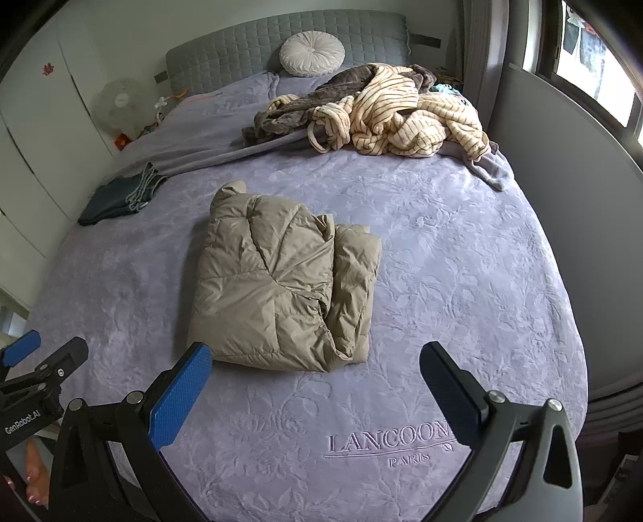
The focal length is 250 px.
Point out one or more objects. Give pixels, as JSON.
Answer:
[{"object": "grey wall panel", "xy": [563, 201]}]

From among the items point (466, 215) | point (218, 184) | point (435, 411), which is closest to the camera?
point (435, 411)

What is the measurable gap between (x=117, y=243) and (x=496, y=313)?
96.4cm

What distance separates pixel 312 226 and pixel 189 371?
0.319 meters

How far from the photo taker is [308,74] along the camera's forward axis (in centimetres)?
98.6

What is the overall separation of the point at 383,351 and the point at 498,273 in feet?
0.949

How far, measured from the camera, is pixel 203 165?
70.6 centimetres

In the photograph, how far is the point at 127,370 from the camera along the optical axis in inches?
14.99

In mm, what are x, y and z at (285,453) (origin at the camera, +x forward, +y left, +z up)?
(285, 42, -249)

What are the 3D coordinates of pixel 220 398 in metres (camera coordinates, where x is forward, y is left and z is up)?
(0.350, 0.155, -0.198)

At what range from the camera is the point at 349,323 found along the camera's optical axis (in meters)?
0.321

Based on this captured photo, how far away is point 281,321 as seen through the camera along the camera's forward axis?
30.9 cm

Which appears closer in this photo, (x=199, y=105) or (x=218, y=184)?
(x=218, y=184)

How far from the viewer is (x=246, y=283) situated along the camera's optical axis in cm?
35.1

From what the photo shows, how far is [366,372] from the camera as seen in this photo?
0.349 metres

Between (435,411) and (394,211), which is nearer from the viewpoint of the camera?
(435,411)

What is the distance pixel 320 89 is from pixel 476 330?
709 millimetres

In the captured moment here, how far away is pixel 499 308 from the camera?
0.365m
